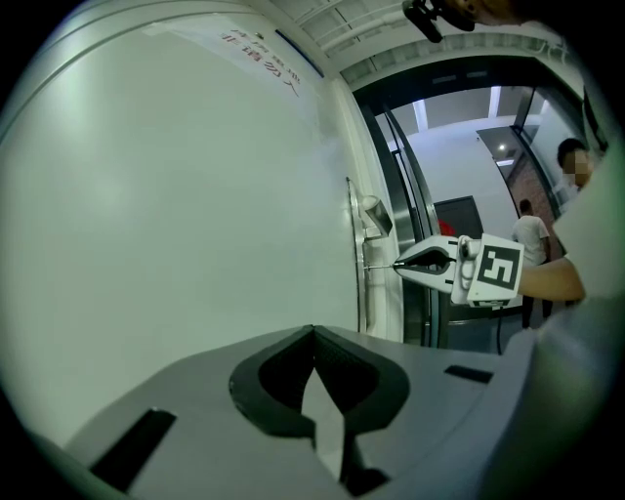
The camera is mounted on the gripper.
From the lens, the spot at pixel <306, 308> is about 14.9 cm away.
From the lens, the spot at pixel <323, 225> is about 20.1 cm away.
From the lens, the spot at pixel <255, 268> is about 11.1 cm away.
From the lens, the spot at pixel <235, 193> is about 10.5 cm away.
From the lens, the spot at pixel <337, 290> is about 20.3 cm away.
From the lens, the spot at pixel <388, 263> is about 33.3 cm away.
